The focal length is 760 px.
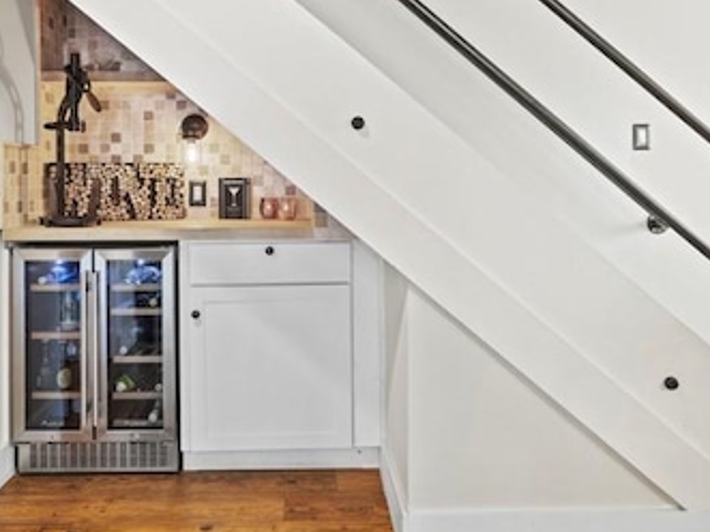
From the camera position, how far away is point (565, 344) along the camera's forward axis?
2.38 metres

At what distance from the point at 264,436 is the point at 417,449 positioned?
88cm

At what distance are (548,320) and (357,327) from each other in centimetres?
92

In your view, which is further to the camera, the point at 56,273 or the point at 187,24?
the point at 56,273

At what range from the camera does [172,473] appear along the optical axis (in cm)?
310

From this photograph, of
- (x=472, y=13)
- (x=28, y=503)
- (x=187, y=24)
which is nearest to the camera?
(x=187, y=24)

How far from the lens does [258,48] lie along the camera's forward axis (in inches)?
88.4

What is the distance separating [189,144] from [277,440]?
4.69 feet

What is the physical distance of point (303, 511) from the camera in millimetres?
2762

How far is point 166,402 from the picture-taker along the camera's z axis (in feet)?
10.1

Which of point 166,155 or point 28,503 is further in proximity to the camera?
point 166,155

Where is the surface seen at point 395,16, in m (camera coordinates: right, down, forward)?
(0.19, -1.15, 3.40)

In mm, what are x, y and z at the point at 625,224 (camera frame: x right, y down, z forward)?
(1266, -206, 3648)

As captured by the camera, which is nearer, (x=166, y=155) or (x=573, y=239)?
(x=573, y=239)

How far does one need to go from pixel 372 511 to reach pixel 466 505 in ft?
1.48

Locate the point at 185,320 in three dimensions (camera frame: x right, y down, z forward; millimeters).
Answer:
(-681, 215, 3031)

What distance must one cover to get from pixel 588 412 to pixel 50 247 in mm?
2093

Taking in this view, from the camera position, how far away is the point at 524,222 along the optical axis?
7.72 ft

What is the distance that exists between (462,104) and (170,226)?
1.45 m

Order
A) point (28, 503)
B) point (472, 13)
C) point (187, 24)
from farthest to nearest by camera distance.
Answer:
1. point (472, 13)
2. point (28, 503)
3. point (187, 24)

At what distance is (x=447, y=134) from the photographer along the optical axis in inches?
91.0

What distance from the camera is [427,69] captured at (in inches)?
136

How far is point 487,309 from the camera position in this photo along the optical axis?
7.72 feet
